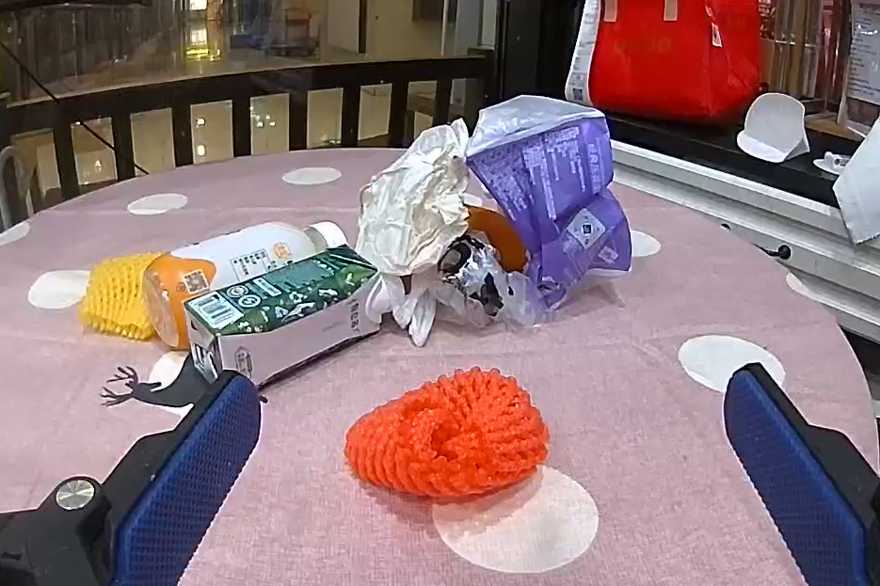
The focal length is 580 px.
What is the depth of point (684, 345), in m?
0.360
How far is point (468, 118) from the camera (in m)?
1.624
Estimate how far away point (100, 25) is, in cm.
102.4
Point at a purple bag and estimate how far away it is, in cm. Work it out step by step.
Location: (541, 157)
Endpoints: (515, 98), (601, 269)
Apparent size = sqrt((601 - 515)**2 + (269 - 98)**2) = 191 px
True size ~ 12.9 cm
Distance from the camera = focal length * true size / apparent size = 580 * 12.9 / 191 = 39.2 cm
